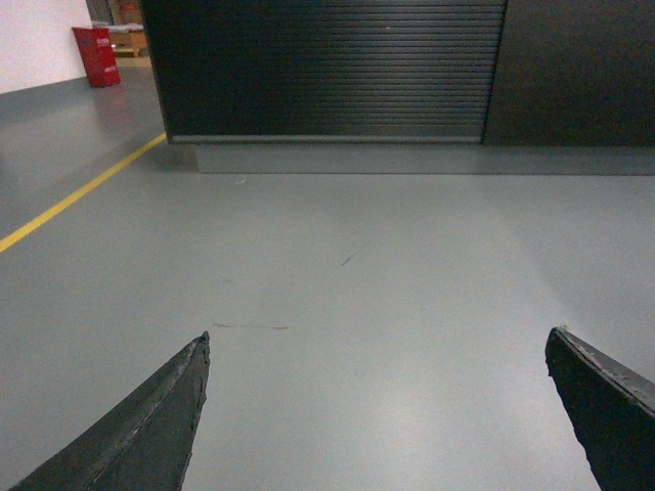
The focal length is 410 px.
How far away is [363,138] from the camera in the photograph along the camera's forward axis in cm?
169.9

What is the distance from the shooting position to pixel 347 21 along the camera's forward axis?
58.78 inches

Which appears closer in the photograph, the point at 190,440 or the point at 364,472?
the point at 190,440

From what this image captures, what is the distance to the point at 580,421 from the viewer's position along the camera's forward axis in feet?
0.28

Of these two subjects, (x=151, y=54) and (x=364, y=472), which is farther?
(x=151, y=54)

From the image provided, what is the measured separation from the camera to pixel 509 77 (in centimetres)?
153.3

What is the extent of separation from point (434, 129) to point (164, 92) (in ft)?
3.63

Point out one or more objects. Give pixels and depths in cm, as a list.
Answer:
- checkout [329, 65]: 157.3 cm

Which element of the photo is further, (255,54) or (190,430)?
(255,54)

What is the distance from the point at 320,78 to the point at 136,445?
66.43 inches

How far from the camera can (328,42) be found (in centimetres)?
153.2

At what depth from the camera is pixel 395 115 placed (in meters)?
1.65

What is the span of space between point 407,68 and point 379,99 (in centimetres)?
15.5

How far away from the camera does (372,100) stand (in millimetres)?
1625

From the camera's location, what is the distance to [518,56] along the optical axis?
1497 millimetres

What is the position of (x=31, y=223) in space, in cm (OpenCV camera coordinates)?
(-111.3, -11.0, 149.4)

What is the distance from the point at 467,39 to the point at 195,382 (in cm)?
170.0

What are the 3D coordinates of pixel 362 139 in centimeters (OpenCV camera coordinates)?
(11.1, -47.3, 170.3)
